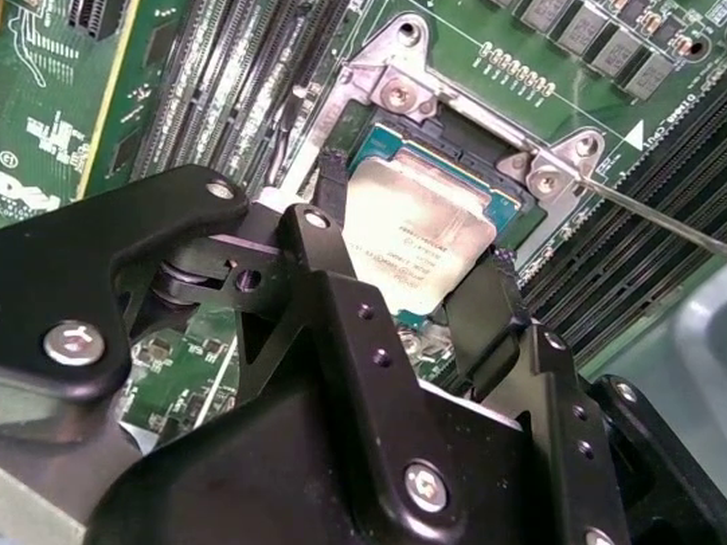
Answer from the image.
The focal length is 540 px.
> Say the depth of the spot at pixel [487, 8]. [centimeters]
Depth: 12.3 centimeters.
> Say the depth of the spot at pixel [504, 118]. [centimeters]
Depth: 13.8 centimeters.
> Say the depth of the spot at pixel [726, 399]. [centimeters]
Depth: 14.7 centimeters.
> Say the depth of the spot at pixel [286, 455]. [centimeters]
Depth: 6.5 centimeters.
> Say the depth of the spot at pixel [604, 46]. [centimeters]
Depth: 12.2 centimeters.
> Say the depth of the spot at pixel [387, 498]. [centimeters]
Depth: 5.8 centimeters.
